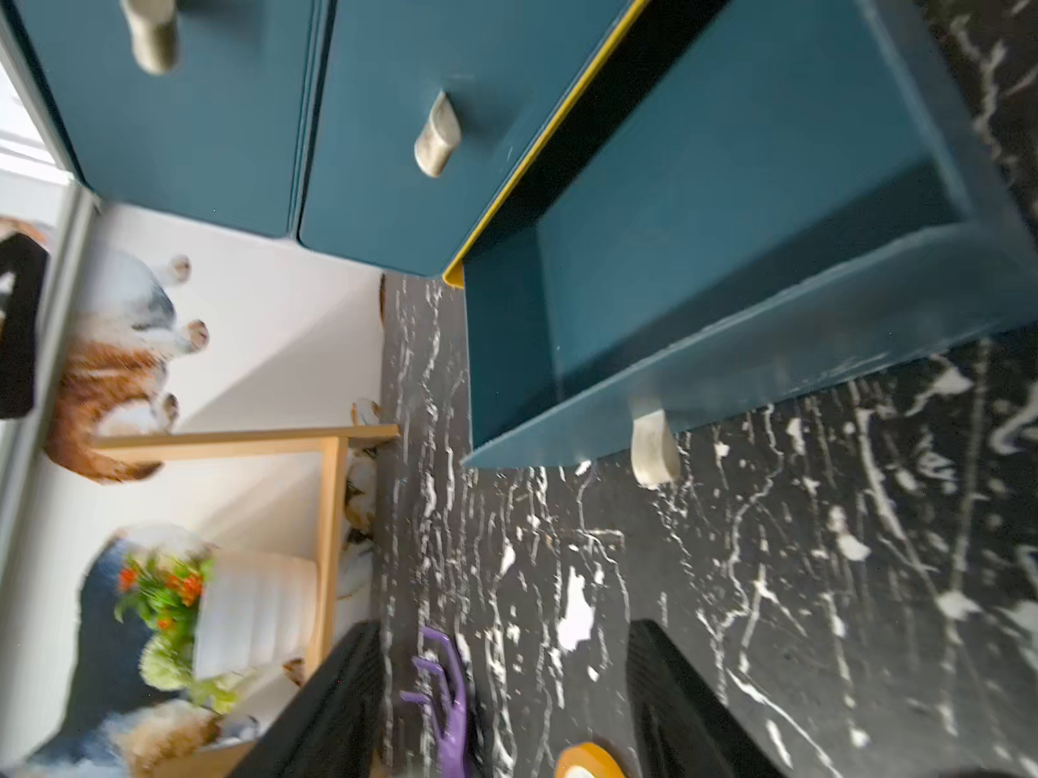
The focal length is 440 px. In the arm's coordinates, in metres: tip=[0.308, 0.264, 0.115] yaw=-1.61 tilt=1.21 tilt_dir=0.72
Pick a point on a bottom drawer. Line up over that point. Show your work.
Bottom drawer: pixel (785, 236)
Spot straight below the gripper: (783, 607)
Gap right in the image ≈ 0.025 m
Gap up in the image ≈ 0.114 m
Image right, in the arm's axes = (cos(yaw), sin(yaw)) = (cos(-1.61), sin(-1.61)) = (-0.039, -0.999)
Image up, in the arm's axes = (-sin(yaw), cos(yaw)) = (0.999, -0.039)
Move = gap right * image right + gap up * image up = 0.025 * (-0.039, -0.999) + 0.114 * (0.999, -0.039) = (0.113, -0.029) m
New position = tip + move = (0.308, 0.264) + (0.113, -0.029) = (0.421, 0.235) m
Length of the move = sqrt(0.113^2 + (-0.029)^2) = 0.117 m
Lined up before moving (within 0.02 m)? 0.117 >= 0.02, so no
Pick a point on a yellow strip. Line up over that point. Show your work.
Yellow strip: pixel (452, 273)
Spot straight below the gripper: (783, 607)
Gap right in the image ≈ -0.112 m
Gap up in the image ≈ 0.150 m
Image right, in the arm's axes = (cos(yaw), sin(yaw)) = (cos(-1.61), sin(-1.61)) = (-0.039, -0.999)
Image up, in the arm's axes = (-sin(yaw), cos(yaw)) = (0.999, -0.039)
Move = gap right * image right + gap up * image up = -0.112 * (-0.039, -0.999) + 0.150 * (0.999, -0.039) = (0.154, 0.106) m
New position = tip + move = (0.308, 0.264) + (0.154, 0.106) = (0.462, 0.370) m
Length of the move = sqrt(0.154^2 + 0.106^2) = 0.187 m
Lined up before moving (within 0.02 m)? 0.187 >= 0.02, so no
